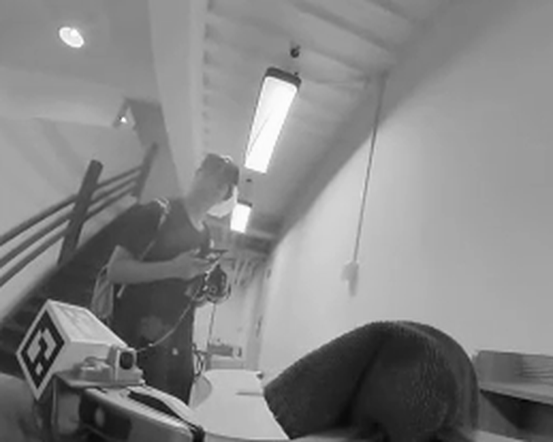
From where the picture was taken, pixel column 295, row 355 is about two hundred twenty-six centimetres away.
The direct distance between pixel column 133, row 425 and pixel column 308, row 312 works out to one hundred ninety-nine centimetres.
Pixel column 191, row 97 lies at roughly two hundred thirty-eight centimetres from the camera.
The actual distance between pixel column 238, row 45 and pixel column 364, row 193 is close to one hundred thirty centimetres.
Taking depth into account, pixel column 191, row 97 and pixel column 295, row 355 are one hundred ninety-six centimetres apart.
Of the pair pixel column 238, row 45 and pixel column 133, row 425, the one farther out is pixel column 238, row 45.
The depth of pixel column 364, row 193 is one hundred sixty-six centimetres.
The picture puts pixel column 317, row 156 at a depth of three hundred three centimetres.
